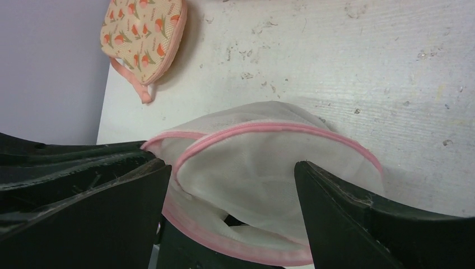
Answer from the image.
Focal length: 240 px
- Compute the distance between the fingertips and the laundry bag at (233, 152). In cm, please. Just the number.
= 1.2
